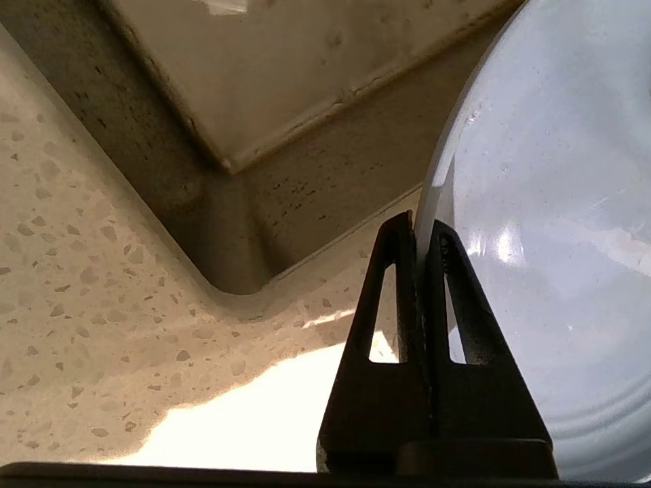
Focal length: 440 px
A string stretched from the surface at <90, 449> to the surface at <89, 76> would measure 5 inches.
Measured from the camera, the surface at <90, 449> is 6 inches away.
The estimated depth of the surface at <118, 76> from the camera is 9 inches.
